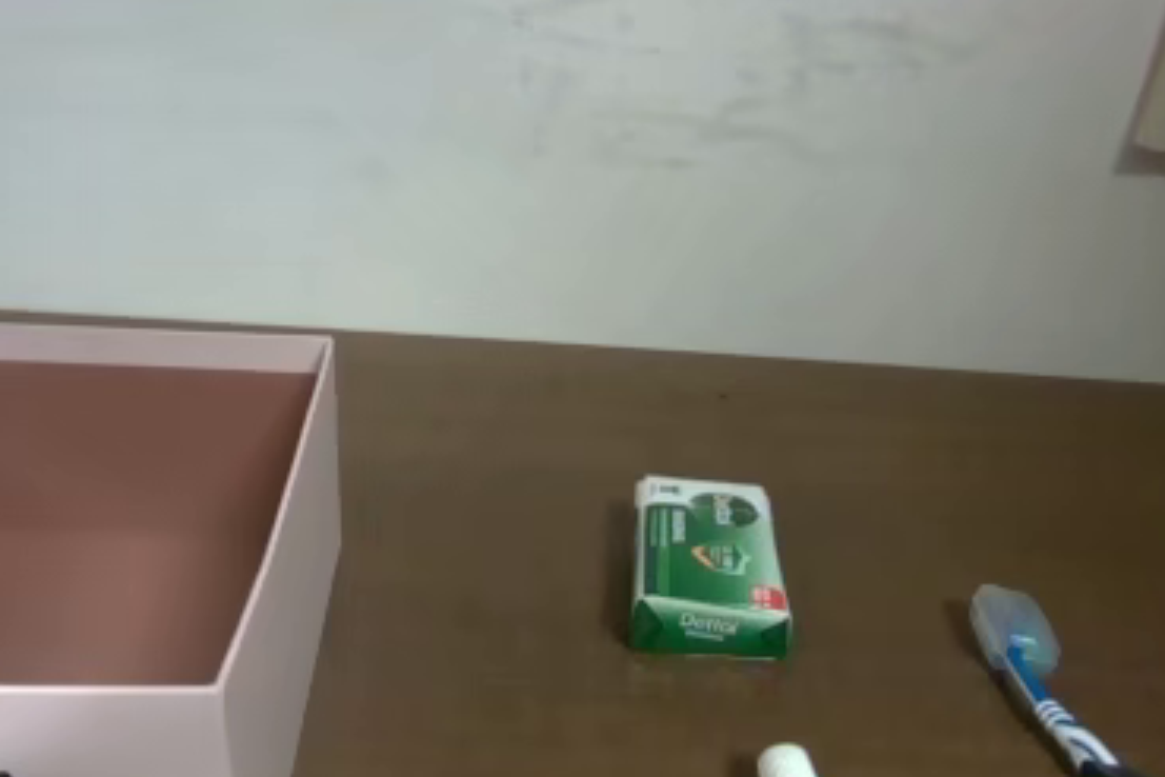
Before I do anything, I need to know how wide the green carton is. I need it in centimeters. Round it. Don't use digits.

Five centimetres

